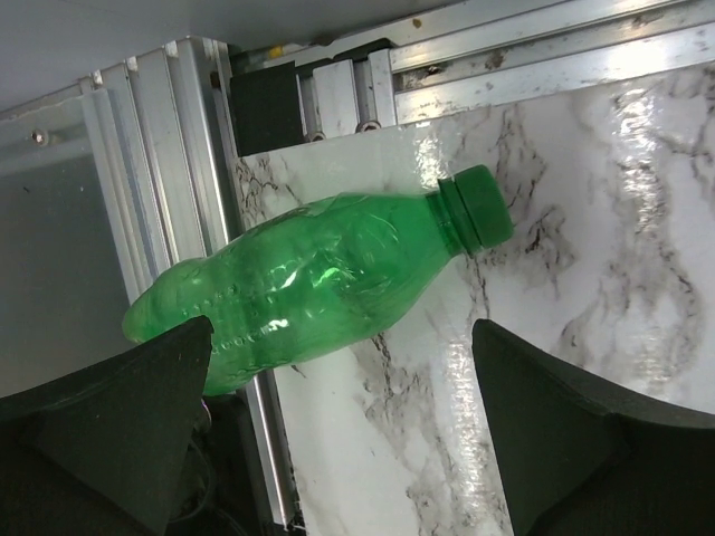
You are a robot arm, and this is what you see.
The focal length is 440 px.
The spot occupied by the green bottle @ (324, 276) is where the cap @ (473, 198) needs to end up; what move in the camera's left/right, up/down and forward/back directions gets it there?
1. left 5.2 centimeters / up 2.7 centimeters / back 0.0 centimeters
2. right 5.2 centimeters / down 2.7 centimeters / back 0.0 centimeters
3. right 5.2 centimeters / up 2.7 centimeters / back 0.0 centimeters
4. left 5.2 centimeters / down 2.7 centimeters / back 0.0 centimeters
4
Is the 0.83 centimeters finger gap wide enough to fit the cap @ (473, 198)?
1. Yes
2. No
2
